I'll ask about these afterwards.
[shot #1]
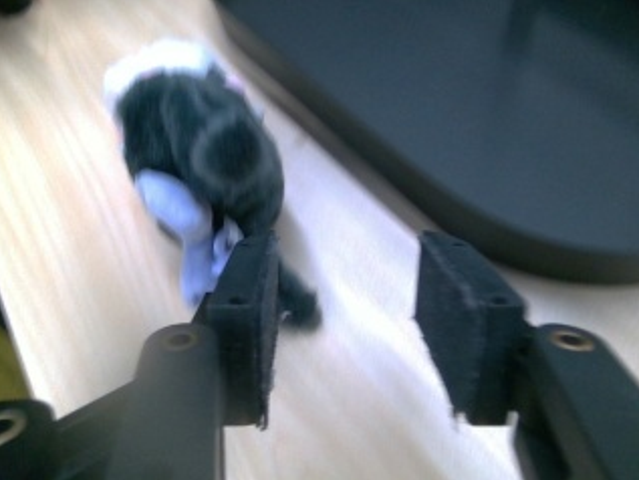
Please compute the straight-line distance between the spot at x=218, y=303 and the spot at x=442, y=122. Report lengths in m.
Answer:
0.154
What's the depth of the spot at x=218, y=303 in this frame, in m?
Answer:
0.071
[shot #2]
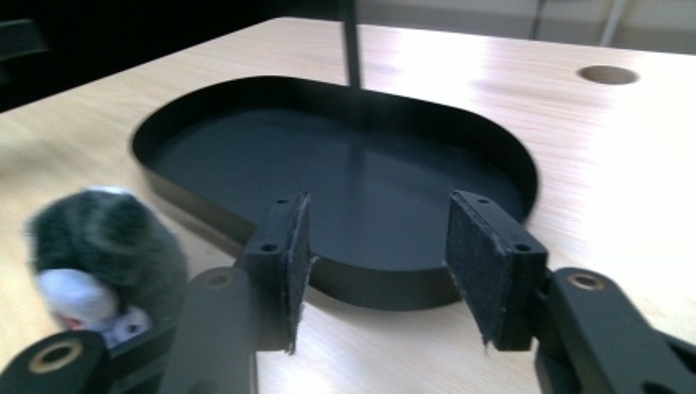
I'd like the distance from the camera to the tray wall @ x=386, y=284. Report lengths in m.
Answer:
0.153
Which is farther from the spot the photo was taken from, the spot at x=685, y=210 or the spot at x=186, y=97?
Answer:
spot at x=186, y=97
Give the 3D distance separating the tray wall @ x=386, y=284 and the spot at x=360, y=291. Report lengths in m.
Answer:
0.014
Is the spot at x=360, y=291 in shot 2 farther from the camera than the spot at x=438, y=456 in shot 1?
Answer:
Yes.
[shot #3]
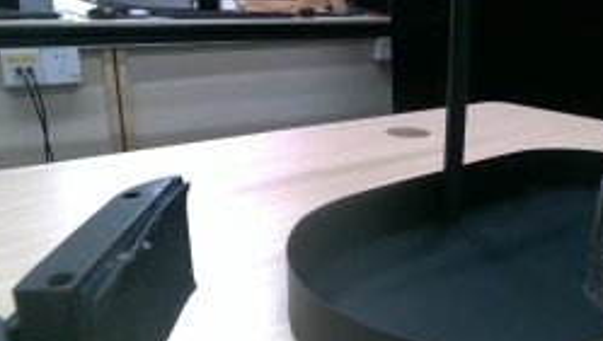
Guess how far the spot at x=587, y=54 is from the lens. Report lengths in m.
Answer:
1.000
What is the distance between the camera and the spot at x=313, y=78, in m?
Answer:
1.635
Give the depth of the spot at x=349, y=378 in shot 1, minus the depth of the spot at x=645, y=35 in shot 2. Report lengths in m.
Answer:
-0.911
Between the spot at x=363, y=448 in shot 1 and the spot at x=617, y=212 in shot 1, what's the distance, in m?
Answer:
0.125
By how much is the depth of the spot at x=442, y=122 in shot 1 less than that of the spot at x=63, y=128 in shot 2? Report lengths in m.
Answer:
0.167
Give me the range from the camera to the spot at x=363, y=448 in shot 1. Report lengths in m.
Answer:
0.144
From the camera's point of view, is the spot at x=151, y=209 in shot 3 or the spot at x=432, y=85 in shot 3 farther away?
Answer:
spot at x=432, y=85 in shot 3
